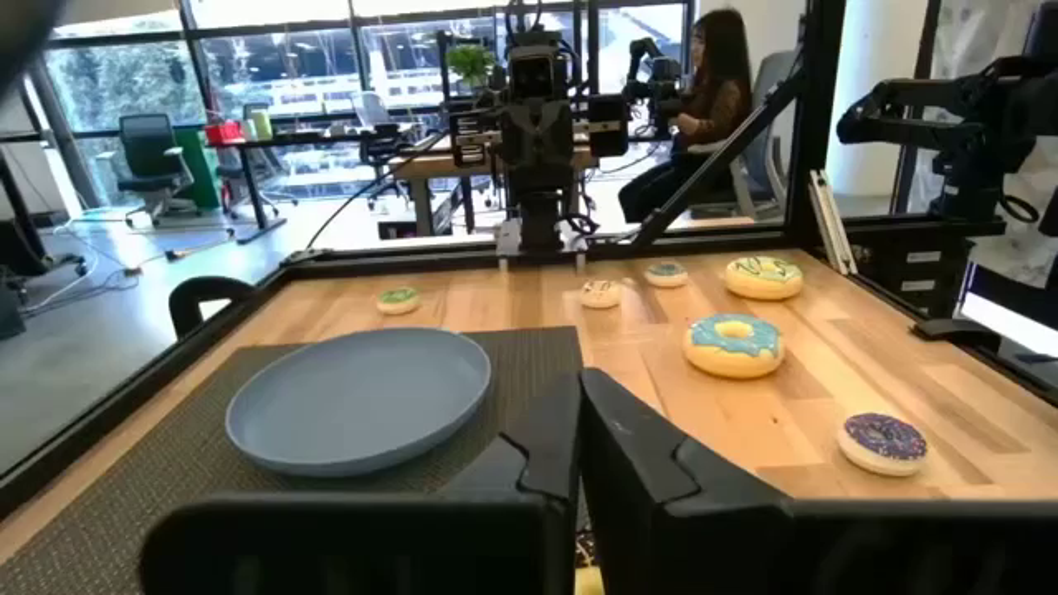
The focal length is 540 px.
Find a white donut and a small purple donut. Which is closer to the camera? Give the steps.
White donut: at (762, 278), depth ≈ 58.8 cm
Small purple donut: at (880, 432), depth ≈ 34.5 cm
Compare the depths: 34.5 < 58.8
Closer to the camera: small purple donut
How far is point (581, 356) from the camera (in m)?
0.501
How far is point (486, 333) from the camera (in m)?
0.560
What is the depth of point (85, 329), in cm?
274.3
